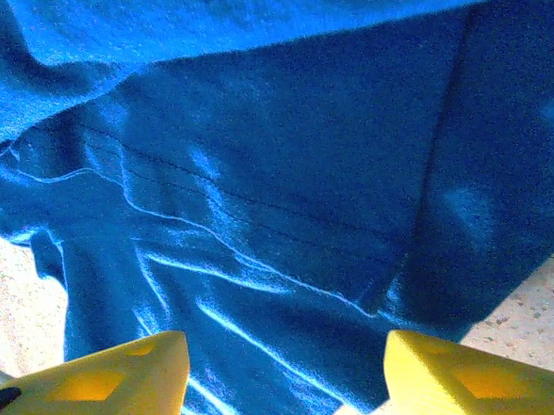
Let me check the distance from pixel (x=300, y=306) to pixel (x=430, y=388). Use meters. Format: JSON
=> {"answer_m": 0.061}
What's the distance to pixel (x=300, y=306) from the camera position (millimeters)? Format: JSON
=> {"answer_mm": 124}
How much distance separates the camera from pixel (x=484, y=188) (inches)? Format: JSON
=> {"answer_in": 3.1}
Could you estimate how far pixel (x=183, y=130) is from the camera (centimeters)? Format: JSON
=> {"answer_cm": 10.8}
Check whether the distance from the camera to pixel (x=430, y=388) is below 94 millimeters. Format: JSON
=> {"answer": true}
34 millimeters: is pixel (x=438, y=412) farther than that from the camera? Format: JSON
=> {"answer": true}
